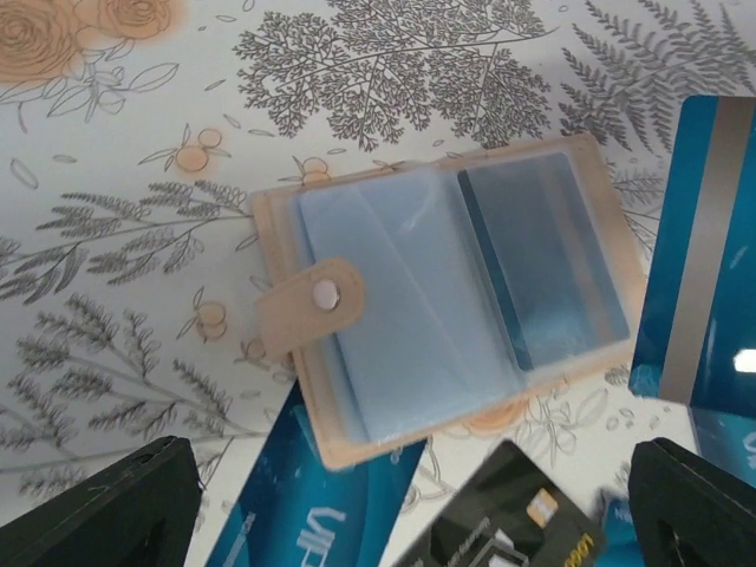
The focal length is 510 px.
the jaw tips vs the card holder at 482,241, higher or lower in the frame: lower
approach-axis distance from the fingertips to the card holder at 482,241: 121 mm
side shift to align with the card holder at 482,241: 27 mm to the right
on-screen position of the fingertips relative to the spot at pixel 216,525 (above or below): above
